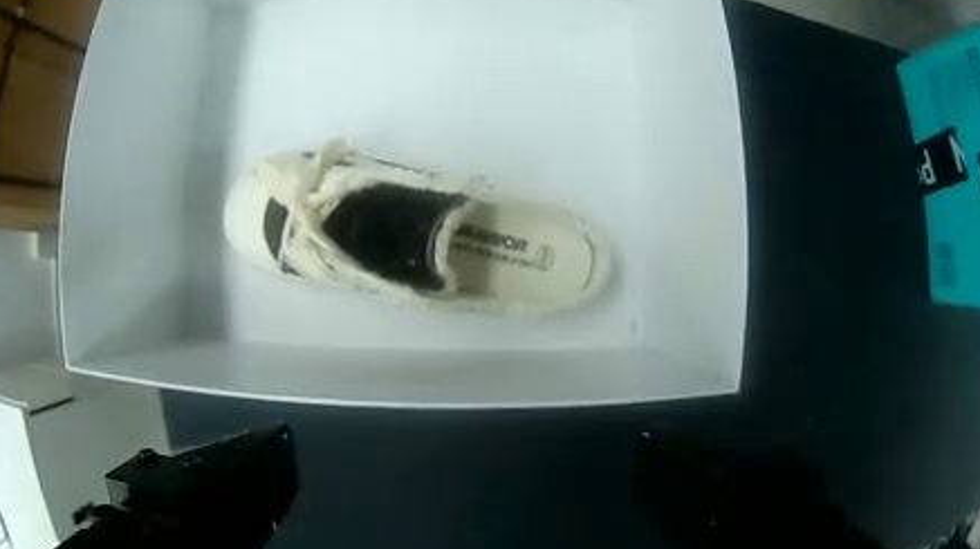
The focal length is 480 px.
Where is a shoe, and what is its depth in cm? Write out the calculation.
Location: (341, 218)
Endpoints: (402, 300), (432, 173)
Size in pixels = sqrt((432 - 402)**2 + (300 - 173)**2) = 130 px
Real size ~ 7.2 cm
Depth = focal length * real size / size in pixels = 480 * 7.2 / 130 = 26.6 cm
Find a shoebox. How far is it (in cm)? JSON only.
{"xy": [456, 19], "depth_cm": 34.1}
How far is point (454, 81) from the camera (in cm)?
34.1
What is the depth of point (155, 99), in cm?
28.3
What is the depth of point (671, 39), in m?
0.269
